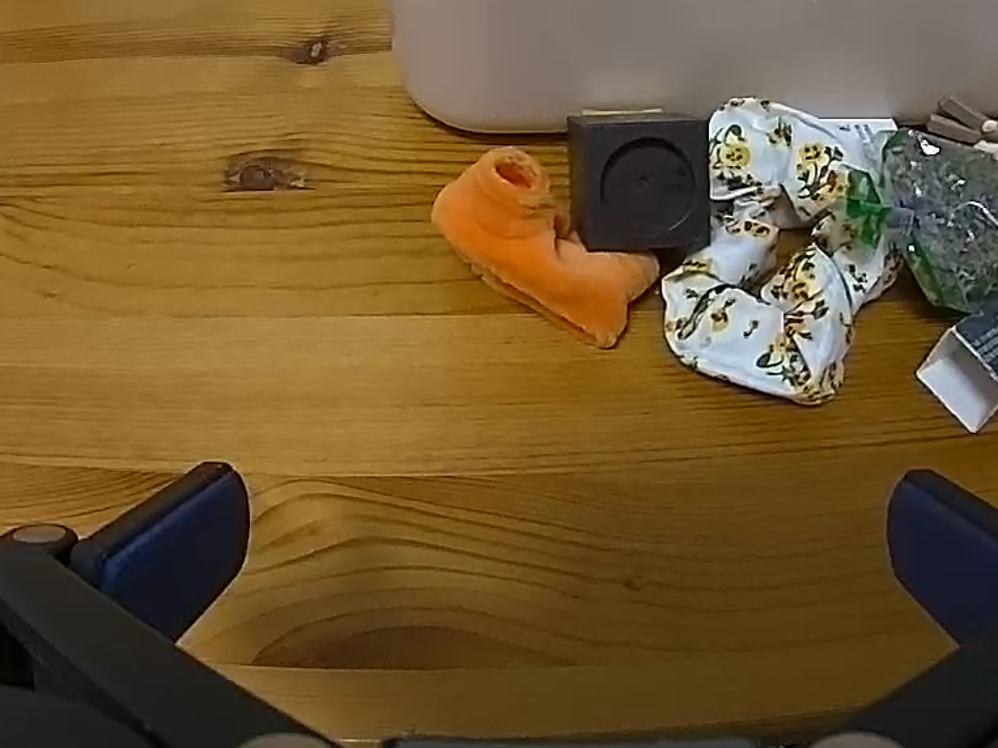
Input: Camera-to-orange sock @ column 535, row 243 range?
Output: Estimated at 9.1 inches.
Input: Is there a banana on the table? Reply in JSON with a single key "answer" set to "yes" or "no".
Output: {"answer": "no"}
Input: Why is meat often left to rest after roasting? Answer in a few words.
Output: So it keeps more of its juices.
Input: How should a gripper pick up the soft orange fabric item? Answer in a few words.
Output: Pinch a fold of the fabric gently.
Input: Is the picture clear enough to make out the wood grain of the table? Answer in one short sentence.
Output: Yes, the wood grain is easy to make out.
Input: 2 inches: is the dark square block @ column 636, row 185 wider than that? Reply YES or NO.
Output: NO.
